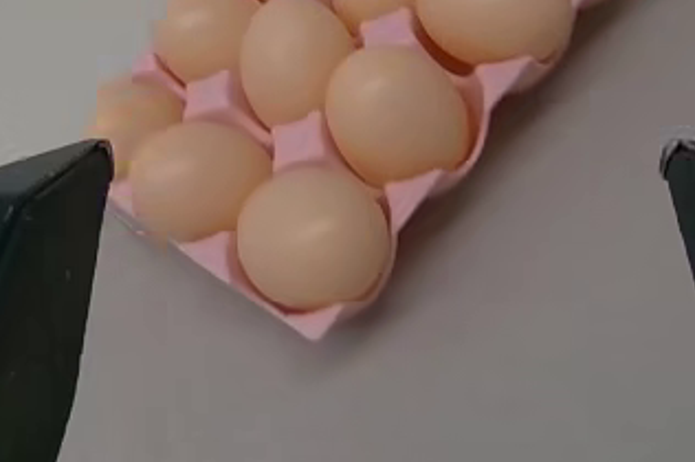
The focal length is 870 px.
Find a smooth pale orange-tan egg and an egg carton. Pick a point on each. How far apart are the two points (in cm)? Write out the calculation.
Smooth pale orange-tan egg: pixel (315, 234), depth ≈ 23.2 cm
Egg carton: pixel (212, 97), depth ≈ 28.4 cm
Offset across the image ≈ 5.1 cm
Depth offset = 28.4 - 23.2 = 5.2 cm
Total distance = √(offset across the image² + depth offset²) = √(5.1² + 5.2²) = 7.3 cm
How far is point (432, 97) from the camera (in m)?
0.244
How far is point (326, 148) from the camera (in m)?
0.256
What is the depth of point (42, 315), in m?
0.078
